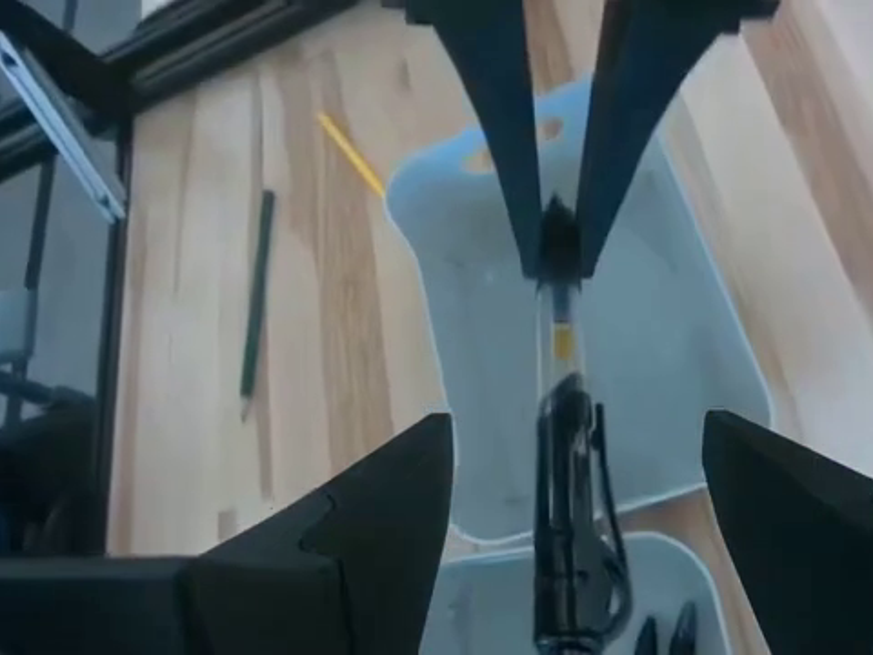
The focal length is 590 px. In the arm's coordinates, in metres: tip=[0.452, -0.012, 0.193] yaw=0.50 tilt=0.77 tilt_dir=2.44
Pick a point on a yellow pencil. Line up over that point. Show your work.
Yellow pencil: at (335, 135)
Going straight down, the gripper lands at: (579, 432)
Gap right in the image ≈ -0.227 m
Gap up in the image ≈ 0.269 m
Image right, in the arm's axes = (cos(yaw), sin(yaw)) = (cos(0.50), sin(0.50)) = (0.878, 0.479)
Image up, in the arm's axes = (-sin(yaw), cos(yaw)) = (-0.479, 0.878)
Move = gap right · image right + gap up · image up = -0.227 · (0.878, 0.479) + 0.269 · (-0.479, 0.878) = (-0.328, 0.127) m
New position = tip + move = (0.452, -0.012) + (-0.328, 0.127) = (0.124, 0.115) m
Distance to move = √((-0.328)² + 0.127²) = 0.352 m
Lined up before moving (within 0.02 m)? 0.352 ≥ 0.02, so no
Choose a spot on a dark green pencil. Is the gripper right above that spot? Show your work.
Dark green pencil: at (268, 193)
Going straight down, the gripper lands at: (579, 432)
Gap right in the image ≈ -0.285 m
Gap up in the image ≈ 0.231 m
Image right, in the arm's axes = (cos(yaw), sin(yaw)) = (cos(0.50), sin(0.50)) = (0.878, 0.479)
Image up, in the arm's axes = (-sin(yaw), cos(yaw)) = (-0.479, 0.878)
Move = gap right · image right + gap up · image up = -0.285 · (0.878, 0.479) + 0.231 · (-0.479, 0.878) = (-0.361, 0.066) m
New position = tip + move = (0.452, -0.012) + (-0.361, 0.066) = (0.091, 0.054) m
Distance to move = √((-0.361)² + 0.066²) = 0.367 m
Lined up (within 0.02 m)? 0.367 ≥ 0.02, so no
